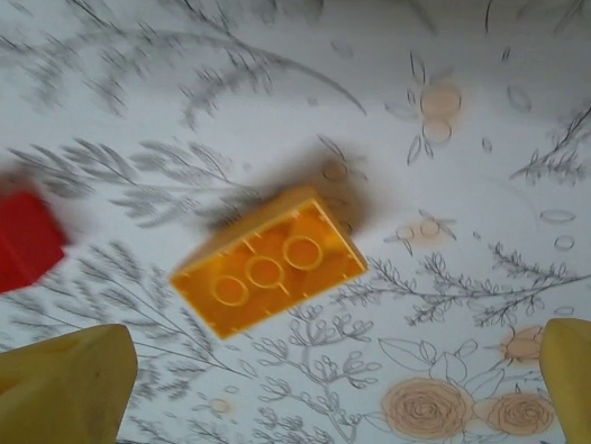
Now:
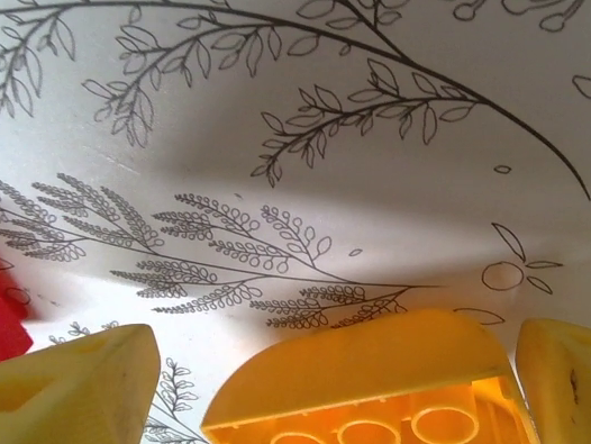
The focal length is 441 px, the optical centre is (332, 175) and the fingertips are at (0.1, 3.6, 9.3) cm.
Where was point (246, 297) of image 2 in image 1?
[190, 207]
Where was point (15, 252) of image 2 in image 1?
[54, 195]
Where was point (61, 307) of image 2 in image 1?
[83, 232]
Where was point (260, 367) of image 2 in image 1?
[201, 247]
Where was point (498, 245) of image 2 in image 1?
[324, 148]
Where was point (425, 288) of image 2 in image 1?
[291, 183]
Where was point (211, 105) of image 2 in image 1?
[153, 86]
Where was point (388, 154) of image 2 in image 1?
[250, 102]
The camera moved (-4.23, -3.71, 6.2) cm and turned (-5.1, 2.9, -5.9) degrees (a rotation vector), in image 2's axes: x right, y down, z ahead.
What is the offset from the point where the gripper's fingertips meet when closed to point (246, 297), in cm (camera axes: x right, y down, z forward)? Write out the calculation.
Same point in image 1: (190, 207)
Lens distortion: small
Corrected for the turn = (190, 207) rotated by (5.1, -2.9, 5.9) degrees = (165, 152)
Parallax in y = 152 - 297 = -145 px
Pixels from centre = 152 - 175 = -23 px
Depth = (focal length * move down - pixels from centre * move ahead) / parallax = (441 * (-3.71) - (-23) * 6.2) / (-145) = (-1636.11 - (-142.6)) / (-145) = -1493.51 / (-145) = 10.3 cm
Right of the camera = (x - centre x) * depth / focal length = (246 - 332) * 10.3 / 441 = -2.0 cm
Down from the camera = (y - centre y) * depth / focal length = (297 - 175) * 10.3 / 441 = 2.8 cm
Offset = (right, down, depth) - fingertips = (-2.0, 2.8, 10.3) - (0.1, 3.6, 9.3) = (-2.1, -0.8, 1.0) cm
Between the fingers? maybe
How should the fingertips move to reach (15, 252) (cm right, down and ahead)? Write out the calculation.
Same point in image 1: (54, 195)
Lens distortion: small
Corrected for the turn = (54, 195) rotated by (5.1, -2.9, 5.9) degrees = (22, 125)
Parallax in y = 125 - 252 = -127 px
Pixels from centre = 125 - 175 = -50 px
Depth = (focal length * move down - pixels from centre * move ahead) / parallax = (441 * (-3.71) - (-50) * 6.2) / (-127) = (-1636.11 - (-310)) / (-127) = -1326.11 / (-127) = 10.4 cm
Right of the camera: about -7.6 cm
Down from the camera: about 1.9 cm
Offset = (right, down, depth) - fingertips = (-7.6, 1.9, 10.4) - (0.1, 3.6, 9.3) = (-7.7, -1.7, 1.1) cm
Between the fingers? no
